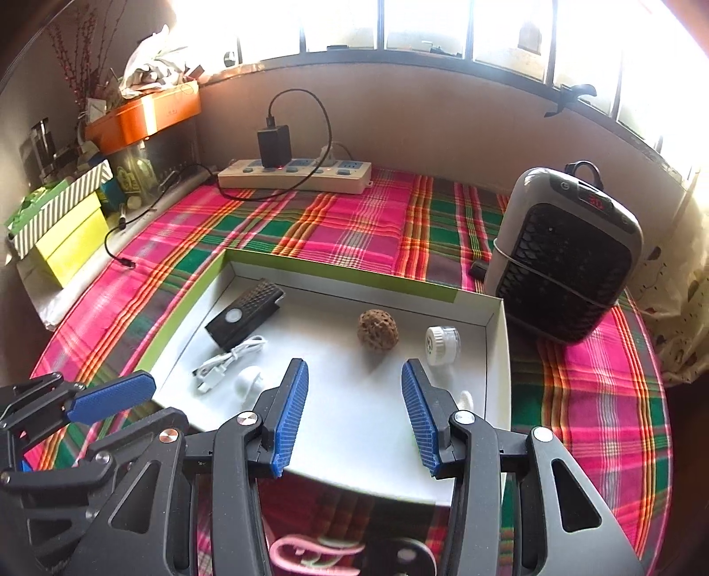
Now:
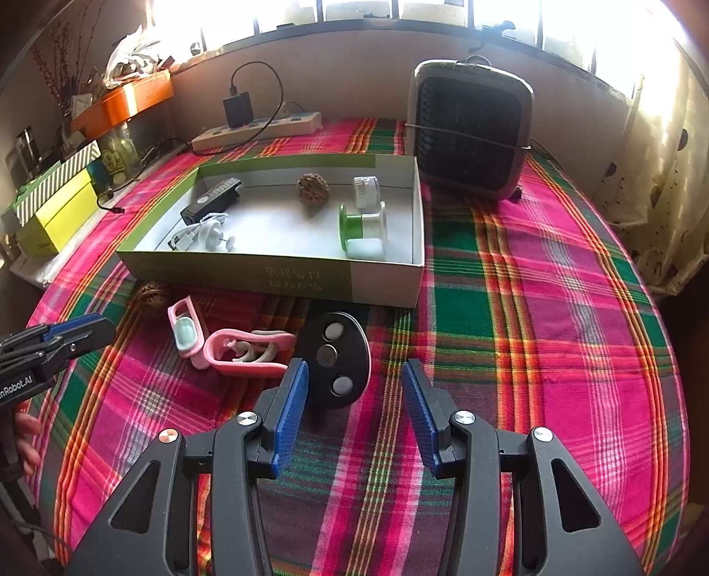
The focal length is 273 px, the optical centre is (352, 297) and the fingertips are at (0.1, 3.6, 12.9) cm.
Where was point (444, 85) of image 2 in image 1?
[556, 215]
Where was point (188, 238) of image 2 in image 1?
[217, 372]
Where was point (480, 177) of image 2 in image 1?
[561, 326]
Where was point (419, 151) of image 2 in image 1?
[504, 285]
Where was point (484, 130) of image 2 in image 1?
[584, 281]
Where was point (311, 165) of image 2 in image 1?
[373, 285]
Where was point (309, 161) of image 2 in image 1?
[371, 279]
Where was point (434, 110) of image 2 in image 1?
[537, 244]
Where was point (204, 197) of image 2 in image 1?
[236, 311]
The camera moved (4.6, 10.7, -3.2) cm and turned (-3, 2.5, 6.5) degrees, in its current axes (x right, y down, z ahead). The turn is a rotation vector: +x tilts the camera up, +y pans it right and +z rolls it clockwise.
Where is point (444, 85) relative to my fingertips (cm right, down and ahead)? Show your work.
In image 1: (556, 215)
Lens distortion: too large to triangulate
Depth ≈ 17.1 cm
Right of the camera ≈ 7.8 cm
Down from the camera ≈ -18.1 cm
Offset = (right, down, depth) − fingertips = (7.8, -18.1, 17.1) − (0.1, 3.6, 12.9) = (7.7, -21.7, 4.2) cm
Would the fingertips close on that exact spot? no
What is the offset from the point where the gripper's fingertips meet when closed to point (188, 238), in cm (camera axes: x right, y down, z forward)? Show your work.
In image 1: (217, 372)
Lens distortion: too large to triangulate
Depth ≈ 20.3 cm
Right of the camera ≈ -14.3 cm
Down from the camera ≈ -5.1 cm
Offset = (right, down, depth) − fingertips = (-14.3, -5.1, 20.3) − (0.1, 3.6, 12.9) = (-14.4, -8.7, 7.4) cm
Would the fingertips close on that exact spot? no
